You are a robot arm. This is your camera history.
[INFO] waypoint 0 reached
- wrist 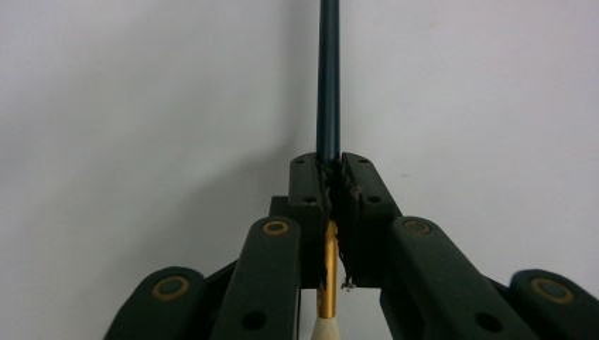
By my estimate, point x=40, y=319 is 119 millimetres from the camera.
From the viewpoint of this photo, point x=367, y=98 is 123 millimetres away.
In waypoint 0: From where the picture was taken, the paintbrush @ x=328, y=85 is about 90 millimetres away.
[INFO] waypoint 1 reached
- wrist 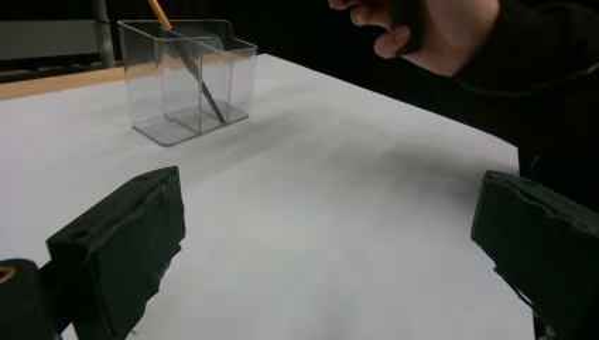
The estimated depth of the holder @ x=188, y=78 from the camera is 284 millimetres.
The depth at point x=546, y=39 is 246 millimetres.
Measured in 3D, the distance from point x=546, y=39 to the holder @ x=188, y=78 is 305 millimetres.
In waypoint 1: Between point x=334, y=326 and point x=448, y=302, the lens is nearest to point x=334, y=326.
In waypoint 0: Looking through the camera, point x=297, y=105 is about 121 millimetres away.
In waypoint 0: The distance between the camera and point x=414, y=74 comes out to 124 millimetres.
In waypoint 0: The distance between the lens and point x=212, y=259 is 123 millimetres.
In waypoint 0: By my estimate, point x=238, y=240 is 123 millimetres from the camera.
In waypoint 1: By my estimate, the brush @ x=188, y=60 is 275 millimetres from the camera.
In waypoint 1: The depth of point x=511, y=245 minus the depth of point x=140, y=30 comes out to -203 millimetres.
